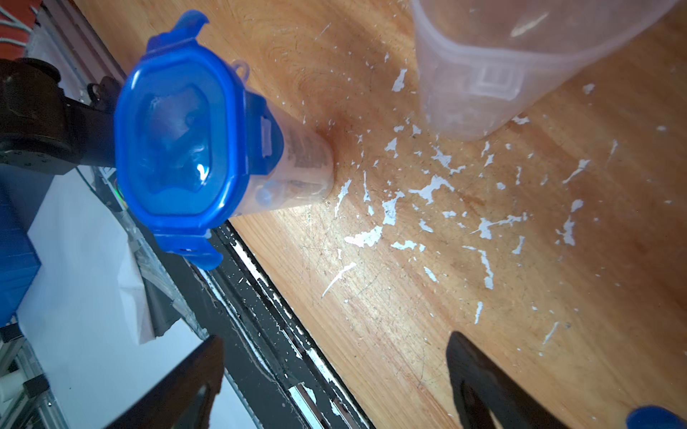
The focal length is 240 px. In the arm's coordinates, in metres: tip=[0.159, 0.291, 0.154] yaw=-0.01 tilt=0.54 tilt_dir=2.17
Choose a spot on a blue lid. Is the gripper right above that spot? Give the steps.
Blue lid: pixel (187, 136)
Where the gripper would land: (386, 262)
Gap right in the image: about -0.068 m
Gap up in the image: about 0.080 m
Image right, in the arm's axes = (cos(yaw), sin(yaw)) = (cos(-0.01), sin(-0.01)) = (1.000, -0.010)
Image up, in the arm's axes = (-sin(yaw), cos(yaw)) = (0.010, 1.000)
Move = gap right * image right + gap up * image up = -0.068 * (1.000, -0.010) + 0.080 * (0.010, 1.000) = (-0.067, 0.081) m
Goal = tip + move = (0.159, 0.291) + (-0.067, 0.081) = (0.092, 0.372) m
Distance to move = sqrt((-0.067)^2 + 0.081^2) = 0.105 m
Lined up (within 0.02 m)? 0.105 >= 0.02, so no
